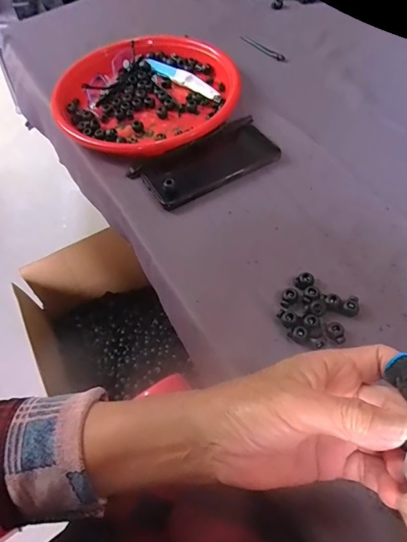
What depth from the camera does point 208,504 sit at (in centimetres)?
32.4

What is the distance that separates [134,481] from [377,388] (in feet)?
0.527

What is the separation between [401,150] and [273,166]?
0.174 m

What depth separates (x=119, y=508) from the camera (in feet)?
1.086

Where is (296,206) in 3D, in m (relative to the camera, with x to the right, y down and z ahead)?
(0.107, -0.074, 0.460)

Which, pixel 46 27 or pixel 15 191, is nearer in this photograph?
pixel 46 27

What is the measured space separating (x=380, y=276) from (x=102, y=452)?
0.302 meters

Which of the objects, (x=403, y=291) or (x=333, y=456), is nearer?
(x=333, y=456)

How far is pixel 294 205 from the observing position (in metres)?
0.460

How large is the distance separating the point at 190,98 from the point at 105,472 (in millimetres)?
491

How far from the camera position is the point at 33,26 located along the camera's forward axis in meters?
0.737

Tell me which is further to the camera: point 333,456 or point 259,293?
point 259,293

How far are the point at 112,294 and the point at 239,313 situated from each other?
544 millimetres

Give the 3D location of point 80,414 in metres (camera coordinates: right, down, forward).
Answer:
(-0.083, 0.096, 0.269)

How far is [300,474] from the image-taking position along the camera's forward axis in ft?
0.776

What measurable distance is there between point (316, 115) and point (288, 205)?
0.184 m

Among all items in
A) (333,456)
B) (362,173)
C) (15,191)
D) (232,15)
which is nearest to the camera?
(333,456)

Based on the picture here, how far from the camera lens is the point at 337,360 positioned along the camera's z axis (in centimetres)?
24.0

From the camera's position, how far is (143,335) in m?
0.804

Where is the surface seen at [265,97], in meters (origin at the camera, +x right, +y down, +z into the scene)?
(0.090, -0.251, 0.581)

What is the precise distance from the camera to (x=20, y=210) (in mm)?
1524

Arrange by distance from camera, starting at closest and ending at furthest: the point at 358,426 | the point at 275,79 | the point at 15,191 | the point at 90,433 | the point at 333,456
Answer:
the point at 358,426, the point at 333,456, the point at 90,433, the point at 275,79, the point at 15,191

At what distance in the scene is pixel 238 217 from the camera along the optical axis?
46.0cm
